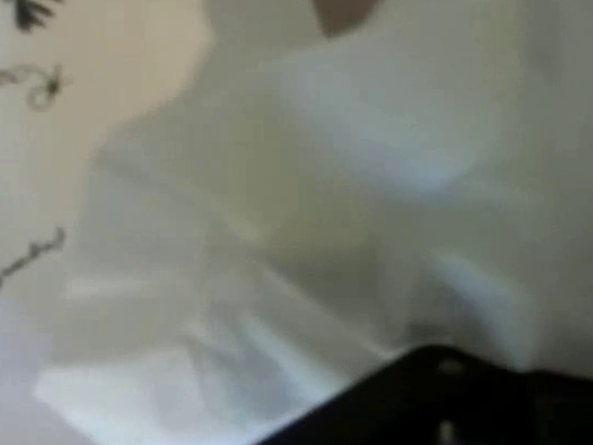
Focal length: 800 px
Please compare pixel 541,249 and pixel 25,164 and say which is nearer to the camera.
pixel 541,249
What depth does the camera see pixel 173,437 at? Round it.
16cm
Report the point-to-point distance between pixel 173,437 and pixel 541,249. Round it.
8cm
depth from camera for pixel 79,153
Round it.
15cm
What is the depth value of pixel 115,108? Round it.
15cm
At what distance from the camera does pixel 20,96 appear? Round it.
15cm
